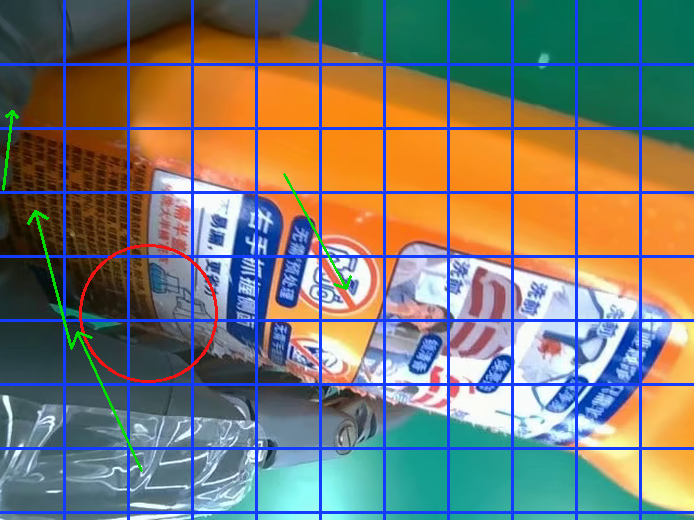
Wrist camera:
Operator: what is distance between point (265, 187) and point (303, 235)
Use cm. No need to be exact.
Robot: 1 centimeter
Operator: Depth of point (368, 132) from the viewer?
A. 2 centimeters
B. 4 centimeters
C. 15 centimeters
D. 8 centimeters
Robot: D.
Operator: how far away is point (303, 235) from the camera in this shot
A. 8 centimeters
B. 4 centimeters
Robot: A.
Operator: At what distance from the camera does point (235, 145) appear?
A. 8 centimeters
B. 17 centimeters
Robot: A.
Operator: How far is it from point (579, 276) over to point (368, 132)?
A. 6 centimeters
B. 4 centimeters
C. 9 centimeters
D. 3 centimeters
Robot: B.
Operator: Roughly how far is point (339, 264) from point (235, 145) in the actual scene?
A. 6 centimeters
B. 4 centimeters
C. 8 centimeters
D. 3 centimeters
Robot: D.
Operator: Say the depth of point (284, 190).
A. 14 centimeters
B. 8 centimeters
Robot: B.
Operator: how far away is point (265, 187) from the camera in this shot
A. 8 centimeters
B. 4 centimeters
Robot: A.
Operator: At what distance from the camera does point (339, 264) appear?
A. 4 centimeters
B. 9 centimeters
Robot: B.
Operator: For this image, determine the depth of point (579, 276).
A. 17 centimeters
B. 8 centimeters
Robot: B.
